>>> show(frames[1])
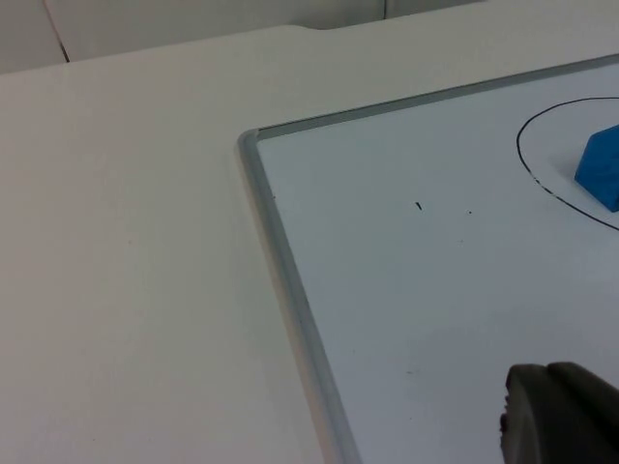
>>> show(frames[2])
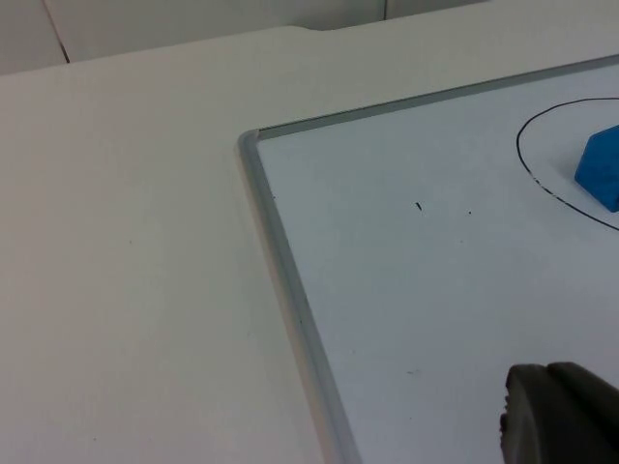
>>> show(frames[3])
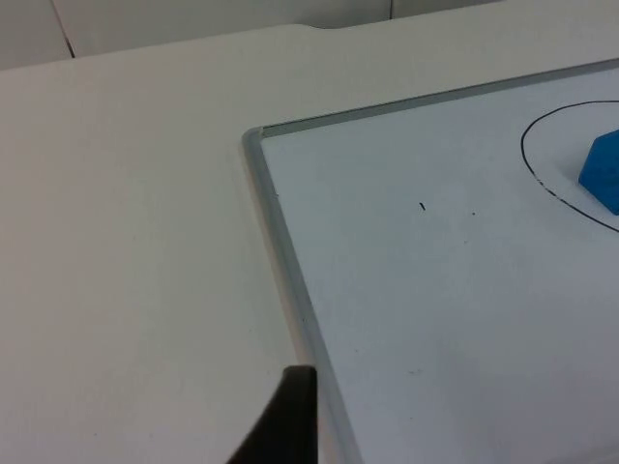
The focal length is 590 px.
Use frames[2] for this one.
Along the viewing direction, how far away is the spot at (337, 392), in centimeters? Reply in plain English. The spot at (337, 392) has a depth from the camera of 41.2 cm.
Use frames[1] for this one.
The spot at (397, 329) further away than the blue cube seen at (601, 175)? No.
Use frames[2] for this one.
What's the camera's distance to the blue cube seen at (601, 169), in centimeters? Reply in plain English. The blue cube seen at (601, 169) lies at roughly 50.9 cm from the camera.
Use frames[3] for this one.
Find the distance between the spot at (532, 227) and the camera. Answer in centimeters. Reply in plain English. The depth of the spot at (532, 227) is 50.8 cm.
